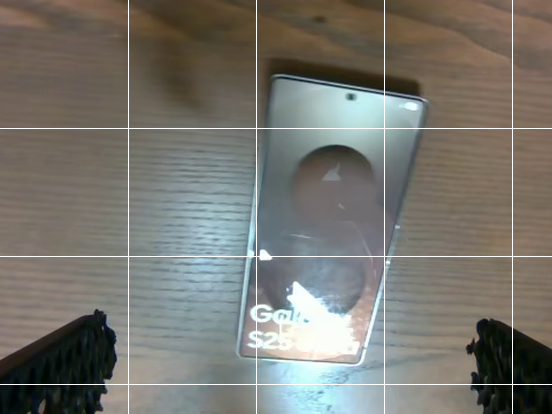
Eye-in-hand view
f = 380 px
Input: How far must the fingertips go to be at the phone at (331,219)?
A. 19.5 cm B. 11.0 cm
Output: B
